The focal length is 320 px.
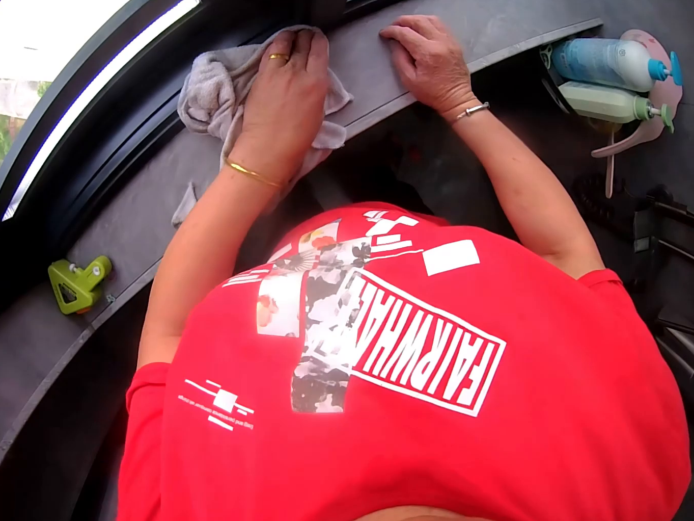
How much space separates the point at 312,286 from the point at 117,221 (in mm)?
327

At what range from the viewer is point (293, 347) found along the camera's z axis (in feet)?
0.617

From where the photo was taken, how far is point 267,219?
128.6cm

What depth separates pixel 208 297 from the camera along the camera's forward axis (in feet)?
0.708

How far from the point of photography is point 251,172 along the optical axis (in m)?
0.276

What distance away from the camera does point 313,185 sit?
122.6 cm

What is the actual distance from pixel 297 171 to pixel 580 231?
32.6cm

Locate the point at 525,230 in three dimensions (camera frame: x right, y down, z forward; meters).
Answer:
(0.199, -0.034, 0.308)

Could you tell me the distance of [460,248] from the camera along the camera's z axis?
0.202 metres

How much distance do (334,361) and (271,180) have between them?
186 millimetres

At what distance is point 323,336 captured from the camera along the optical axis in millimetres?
191

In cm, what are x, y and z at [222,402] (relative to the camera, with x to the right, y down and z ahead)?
(-7.3, 8.4, 16.3)

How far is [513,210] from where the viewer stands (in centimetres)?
31.6

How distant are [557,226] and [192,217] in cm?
36.7

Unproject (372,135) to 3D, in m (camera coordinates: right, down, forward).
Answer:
(0.101, -0.476, 1.132)

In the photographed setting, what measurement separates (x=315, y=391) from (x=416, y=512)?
8.2 centimetres

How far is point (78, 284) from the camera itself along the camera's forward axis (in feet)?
1.088

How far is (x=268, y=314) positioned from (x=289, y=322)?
0.015m
